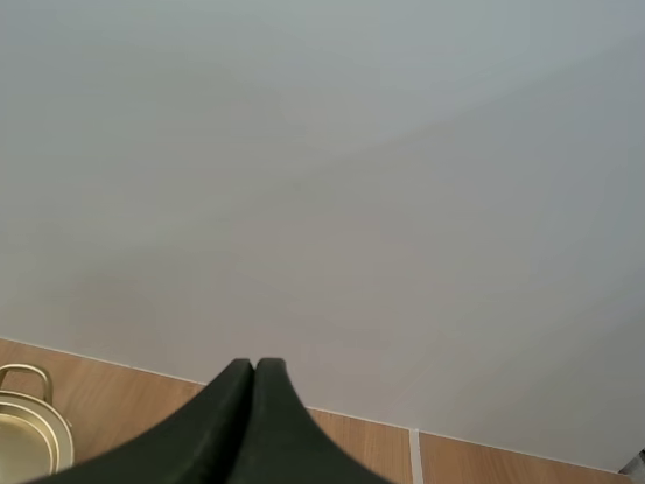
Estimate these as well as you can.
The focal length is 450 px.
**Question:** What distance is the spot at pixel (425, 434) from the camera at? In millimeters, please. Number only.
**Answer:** 542

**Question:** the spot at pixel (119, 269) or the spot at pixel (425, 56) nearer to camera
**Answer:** spot at pixel (425, 56)

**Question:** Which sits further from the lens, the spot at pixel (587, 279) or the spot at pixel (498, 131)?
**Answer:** spot at pixel (587, 279)

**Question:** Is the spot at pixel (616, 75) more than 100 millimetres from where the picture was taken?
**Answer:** Yes.

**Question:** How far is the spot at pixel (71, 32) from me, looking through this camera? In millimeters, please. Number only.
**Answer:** 328

